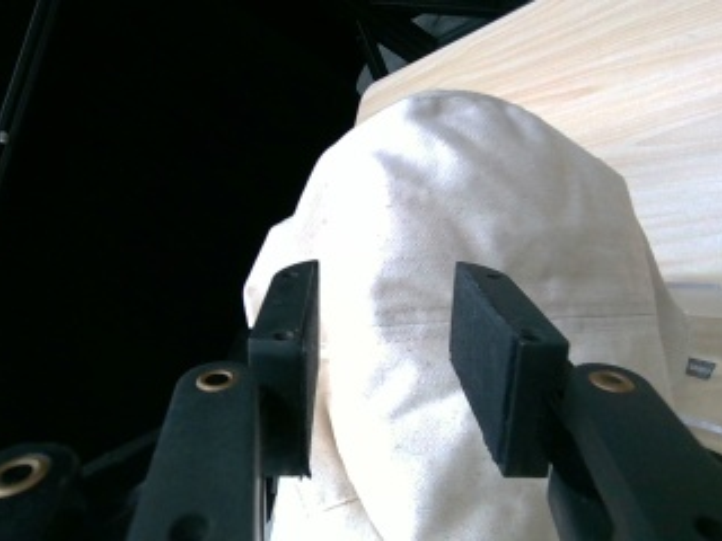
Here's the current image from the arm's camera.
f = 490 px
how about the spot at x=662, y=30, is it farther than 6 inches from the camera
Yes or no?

yes

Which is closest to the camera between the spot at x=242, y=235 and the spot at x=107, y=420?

the spot at x=107, y=420

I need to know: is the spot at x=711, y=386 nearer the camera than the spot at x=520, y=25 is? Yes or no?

yes

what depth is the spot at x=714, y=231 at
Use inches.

11.7 inches

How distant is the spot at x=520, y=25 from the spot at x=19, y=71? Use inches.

36.1 inches

